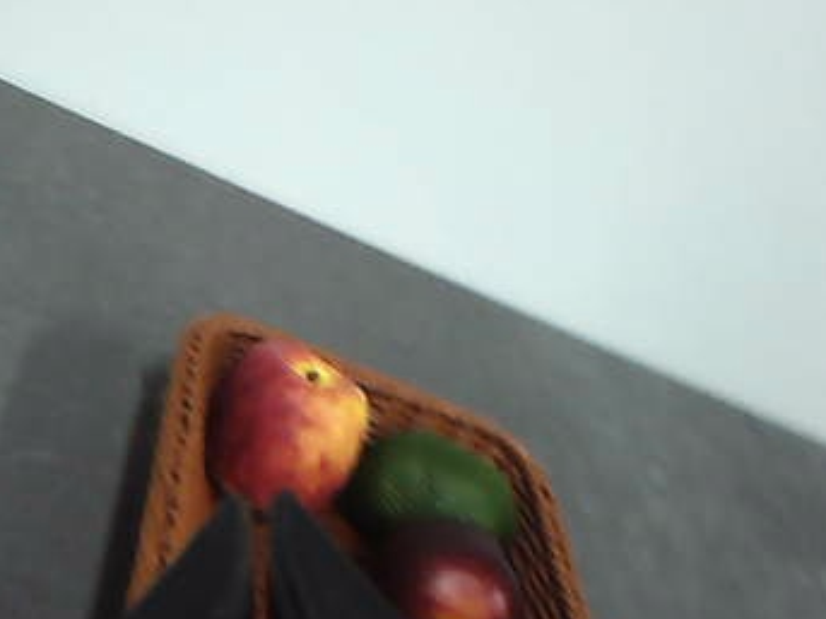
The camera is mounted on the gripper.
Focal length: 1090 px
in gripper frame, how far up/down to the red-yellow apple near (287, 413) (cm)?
down: 15.1 centimetres
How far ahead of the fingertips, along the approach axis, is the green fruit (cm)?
32.9 centimetres
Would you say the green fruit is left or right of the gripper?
right
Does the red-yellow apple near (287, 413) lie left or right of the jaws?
right
